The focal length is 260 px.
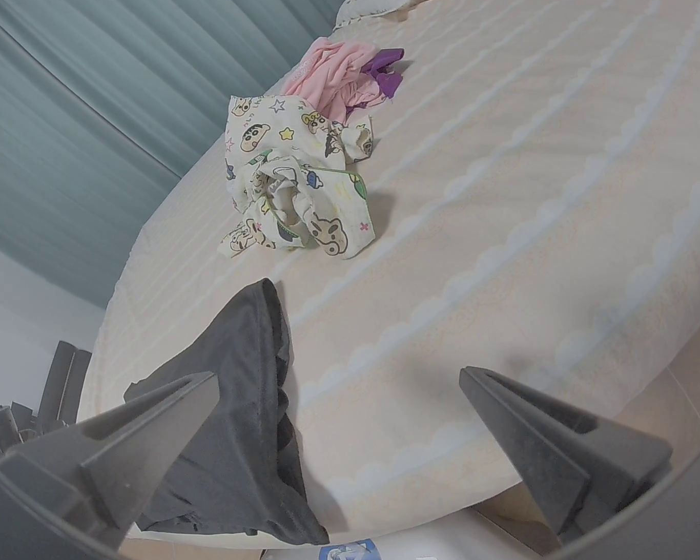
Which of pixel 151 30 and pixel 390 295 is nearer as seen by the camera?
pixel 390 295

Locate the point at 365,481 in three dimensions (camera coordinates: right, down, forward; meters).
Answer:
(0.012, 0.135, 0.158)

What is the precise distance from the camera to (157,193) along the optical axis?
146.4 centimetres

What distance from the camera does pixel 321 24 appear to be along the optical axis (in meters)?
1.092

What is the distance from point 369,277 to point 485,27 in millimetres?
455

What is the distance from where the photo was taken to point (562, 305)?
5.36 inches

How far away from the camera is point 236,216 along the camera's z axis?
1.501ft

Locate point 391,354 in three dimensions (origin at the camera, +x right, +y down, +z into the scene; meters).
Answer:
(0.029, 0.053, 0.188)

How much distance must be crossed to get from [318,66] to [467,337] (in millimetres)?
442

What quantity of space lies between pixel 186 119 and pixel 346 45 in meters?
1.427

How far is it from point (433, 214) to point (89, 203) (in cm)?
222.1

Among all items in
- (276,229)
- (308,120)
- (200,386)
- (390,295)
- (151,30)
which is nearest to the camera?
(200,386)

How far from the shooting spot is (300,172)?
234mm

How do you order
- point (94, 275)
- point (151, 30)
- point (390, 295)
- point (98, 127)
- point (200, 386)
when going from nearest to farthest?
point (200, 386) → point (390, 295) → point (151, 30) → point (98, 127) → point (94, 275)

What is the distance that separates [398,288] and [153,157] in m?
1.829

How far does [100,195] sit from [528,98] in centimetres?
221.5

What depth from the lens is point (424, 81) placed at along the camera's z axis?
1.039ft

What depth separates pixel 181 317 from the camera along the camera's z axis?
1.344 ft

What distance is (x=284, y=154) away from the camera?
0.287 metres

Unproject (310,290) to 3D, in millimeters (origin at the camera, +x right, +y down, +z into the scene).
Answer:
(-39, 11, 265)

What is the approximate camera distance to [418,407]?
6.37 inches

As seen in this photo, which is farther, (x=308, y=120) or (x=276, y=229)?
(x=308, y=120)

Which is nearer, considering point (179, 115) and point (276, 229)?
point (276, 229)
